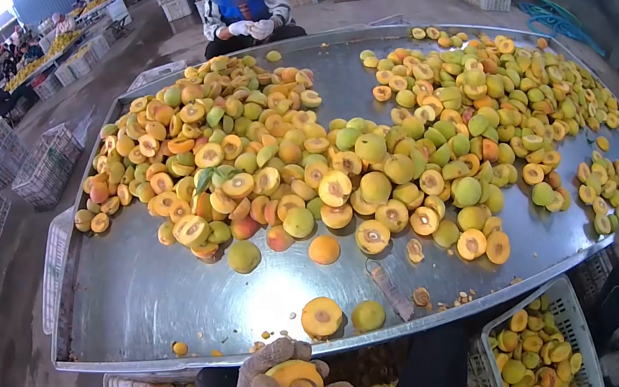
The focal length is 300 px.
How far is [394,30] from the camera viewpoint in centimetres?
111.2

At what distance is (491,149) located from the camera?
0.656m

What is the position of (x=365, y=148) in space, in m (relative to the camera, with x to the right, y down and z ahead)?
(0.116, -0.095, 0.610)

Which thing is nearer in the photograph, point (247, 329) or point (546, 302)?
point (247, 329)

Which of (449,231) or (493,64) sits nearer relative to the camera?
(449,231)

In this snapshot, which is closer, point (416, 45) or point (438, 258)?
point (438, 258)

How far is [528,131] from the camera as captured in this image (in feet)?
2.255

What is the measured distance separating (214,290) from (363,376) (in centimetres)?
49.2

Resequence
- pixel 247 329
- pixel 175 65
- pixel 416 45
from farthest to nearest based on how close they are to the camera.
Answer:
pixel 175 65 → pixel 416 45 → pixel 247 329

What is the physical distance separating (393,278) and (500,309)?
12.19 inches

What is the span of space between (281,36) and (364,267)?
1.193 meters

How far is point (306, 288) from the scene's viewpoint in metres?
0.563

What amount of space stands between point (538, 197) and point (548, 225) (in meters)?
0.081

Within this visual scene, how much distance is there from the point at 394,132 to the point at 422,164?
99 millimetres

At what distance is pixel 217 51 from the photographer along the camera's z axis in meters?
1.265

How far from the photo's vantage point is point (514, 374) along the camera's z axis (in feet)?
1.708

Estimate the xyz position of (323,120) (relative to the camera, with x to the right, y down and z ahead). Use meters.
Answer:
(0.045, -0.229, 0.912)

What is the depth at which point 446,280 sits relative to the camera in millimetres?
534

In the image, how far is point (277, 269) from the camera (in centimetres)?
59.1

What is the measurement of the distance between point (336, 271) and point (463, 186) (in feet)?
1.042

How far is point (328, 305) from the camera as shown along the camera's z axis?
1.618 feet

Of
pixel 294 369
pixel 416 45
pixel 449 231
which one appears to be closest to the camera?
pixel 294 369

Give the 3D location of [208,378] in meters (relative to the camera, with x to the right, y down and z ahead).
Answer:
(-0.172, 0.313, 0.414)
